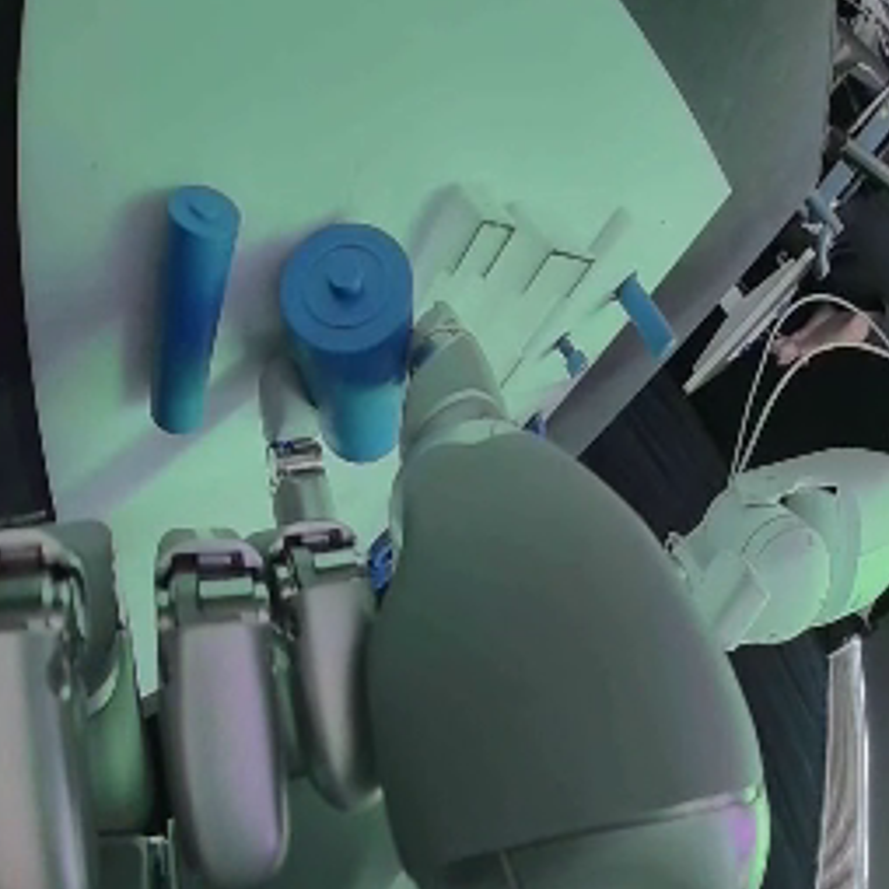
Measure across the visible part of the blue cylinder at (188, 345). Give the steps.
True size ≈ 4.8 cm
Endpoints: (178, 433), (207, 189)
Apparent size = √((207 − 178)² + (433 − 189)²) = 246 px
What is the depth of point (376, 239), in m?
0.109
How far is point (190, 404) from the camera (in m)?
0.104
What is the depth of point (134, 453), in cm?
12.6
